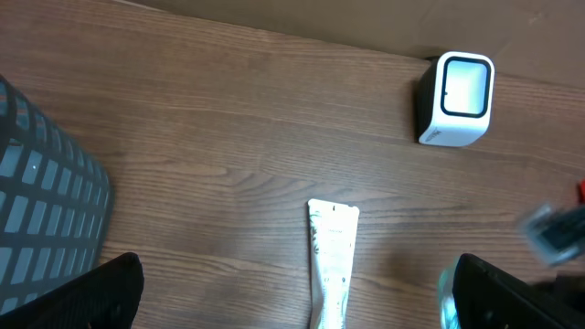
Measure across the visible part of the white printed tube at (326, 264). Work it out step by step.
True size ≈ 5.4 cm
Endpoints: (311, 264), (352, 264)
Apparent size = 352 − 311 = 41 px
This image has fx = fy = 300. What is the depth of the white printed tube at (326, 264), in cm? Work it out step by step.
Depth = focal length × true size ÷ apparent size = 300 × 5.4 ÷ 41 = 39.5 cm
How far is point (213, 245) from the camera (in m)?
0.402
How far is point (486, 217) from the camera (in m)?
0.456
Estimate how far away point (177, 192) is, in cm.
41.8
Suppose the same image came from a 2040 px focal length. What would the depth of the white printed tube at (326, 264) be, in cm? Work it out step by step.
Depth = focal length × true size ÷ apparent size = 2040 × 5.4 ÷ 41 = 268.7 cm
